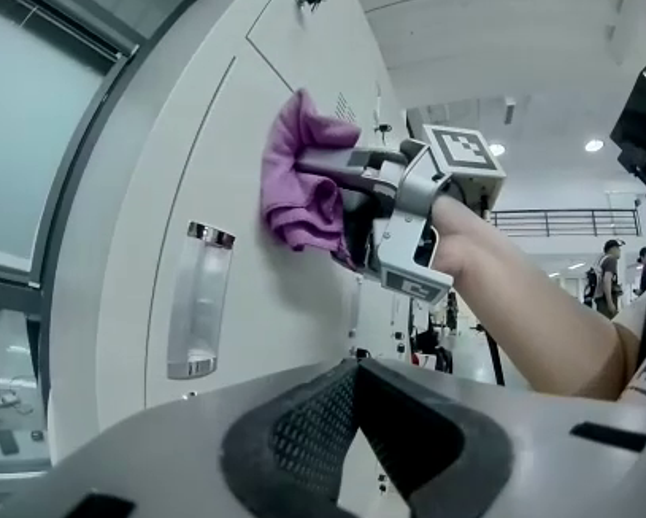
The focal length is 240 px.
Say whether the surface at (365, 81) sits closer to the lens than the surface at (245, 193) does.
no
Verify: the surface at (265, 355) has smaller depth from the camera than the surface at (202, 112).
no
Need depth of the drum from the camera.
I'd need a view that shows the drum, and this one doesn't.
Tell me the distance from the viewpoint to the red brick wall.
I don't see a red brick wall.
